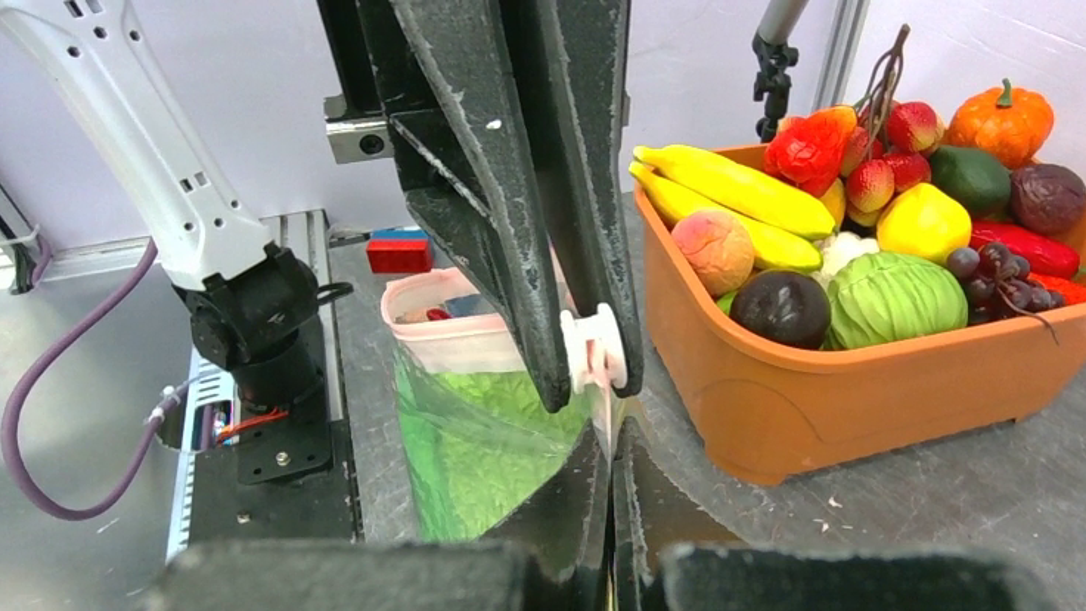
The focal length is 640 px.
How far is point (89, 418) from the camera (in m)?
0.543
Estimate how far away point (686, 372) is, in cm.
51.1
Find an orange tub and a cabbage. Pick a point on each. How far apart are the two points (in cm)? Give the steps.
Orange tub: at (794, 409), depth ~ 43.2 cm
Cabbage: at (894, 294), depth ~ 40.4 cm
Offset in the image plane ~ 9.4 cm
Depth offset = 43.2 - 40.4 = 2.8 cm
Total distance = sqrt(offset in the image plane**2 + depth offset**2) = sqrt(9.4**2 + 2.8**2) = 9.8 cm
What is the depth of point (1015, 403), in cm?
52.0
